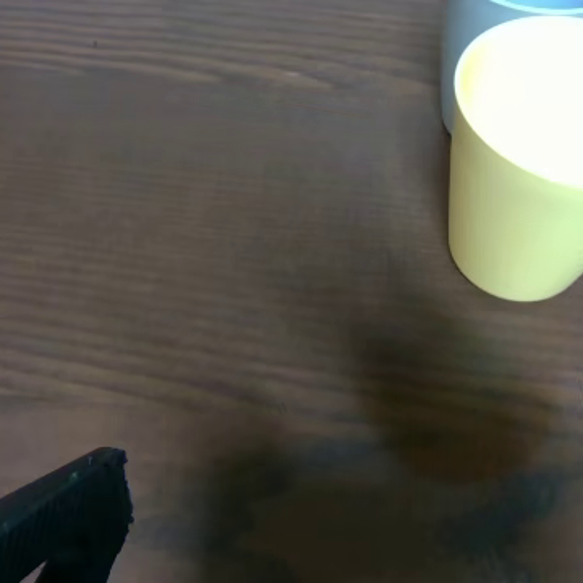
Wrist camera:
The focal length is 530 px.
Input: To drag the yellow cup near x=575, y=130 away from the centre of the photo, which way should it be pulled, right or left?
Output: right
Input: Would the yellow cup near x=575, y=130 appear on the left or right if this photo were shown mirrored?
Output: left
